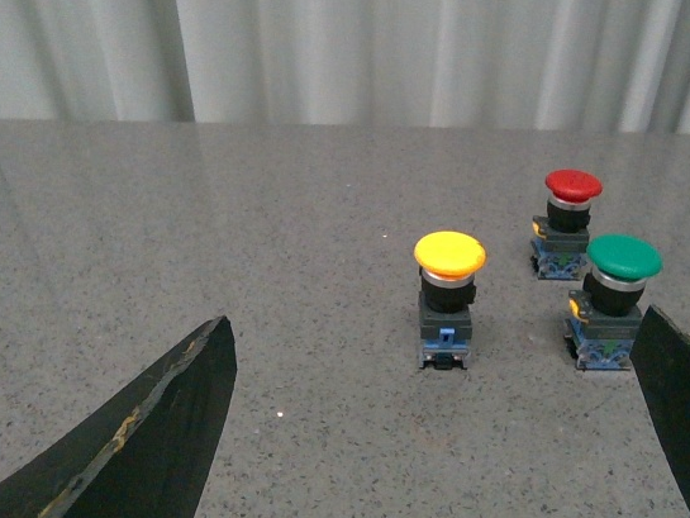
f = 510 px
Are the gripper and the yellow button @ (450, 253) aligned to within 0.04 meters?
(A) Yes
(B) No

(B) No

Tell me whether the green button @ (622, 256) is left or right of the end effector.
(A) left
(B) right

(B) right

Still short of the yellow button @ (450, 253) after the jaws advance 0.3 meters straight ahead?
(A) Yes
(B) No

(B) No

